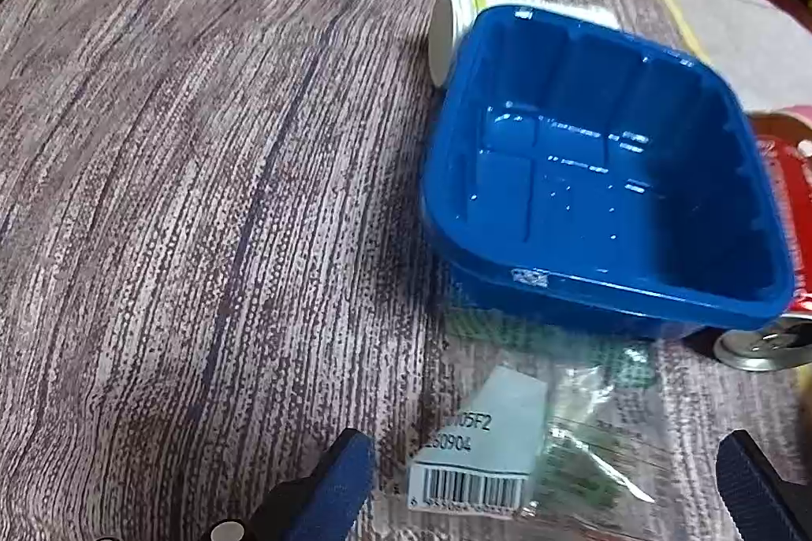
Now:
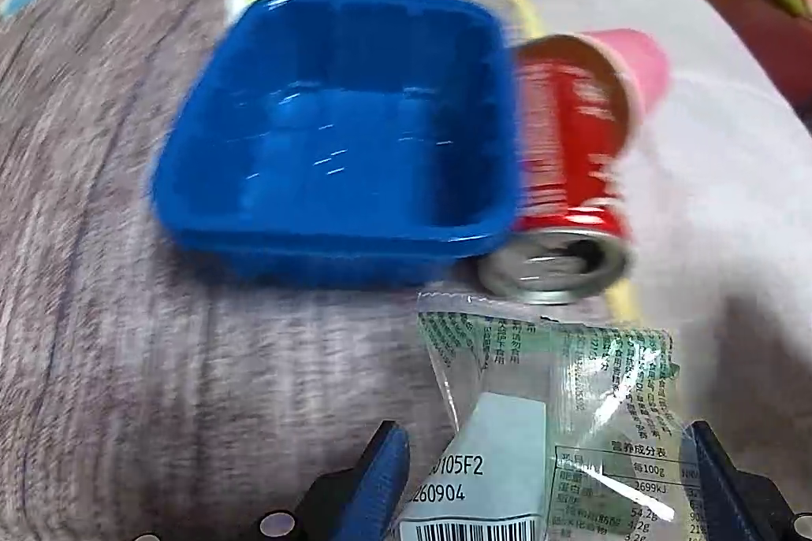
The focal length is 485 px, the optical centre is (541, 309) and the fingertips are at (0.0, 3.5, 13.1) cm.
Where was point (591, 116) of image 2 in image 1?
out of view
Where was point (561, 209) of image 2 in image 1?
[801, 294]
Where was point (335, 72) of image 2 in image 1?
[555, 101]
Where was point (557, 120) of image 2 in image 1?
[789, 204]
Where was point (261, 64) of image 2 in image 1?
[497, 79]
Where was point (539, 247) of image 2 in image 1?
[775, 326]
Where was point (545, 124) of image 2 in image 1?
[782, 206]
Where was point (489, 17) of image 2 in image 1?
[719, 80]
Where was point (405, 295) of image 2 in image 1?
[625, 347]
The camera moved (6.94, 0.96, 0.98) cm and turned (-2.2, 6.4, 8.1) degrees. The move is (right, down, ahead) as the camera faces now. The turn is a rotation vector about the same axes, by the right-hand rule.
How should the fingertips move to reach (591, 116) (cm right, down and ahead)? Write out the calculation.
Same point in image 1: out of view, so can't triangulate
Estimated depth ≈ 17.7 cm
Right of the camera ≈ 1.9 cm
Down from the camera ≈ -7.5 cm
Offset = (right, down, depth) - fingertips = (1.9, -7.5, 17.7) - (0.0, 3.5, 13.1) = (1.9, -11.0, 4.6) cm
Between the fingers? no
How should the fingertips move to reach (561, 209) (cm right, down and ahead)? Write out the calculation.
Same point in image 1: (801, 294)
Lens distortion: too large to triangulate
Estimated depth ≈ 15.6 cm
Right of the camera = (x - centre x) × depth / focal length = (561 - 541) × 15.6 / 485 = 0.6 cm
Down from the camera = (y - centre y) × depth / focal length = (209 - 309) × 15.6 / 485 = -3.2 cm
Offset = (right, down, depth) - fingertips = (0.6, -3.2, 15.6) - (0.0, 3.5, 13.1) = (0.6, -6.7, 2.5) cm
Between the fingers? no
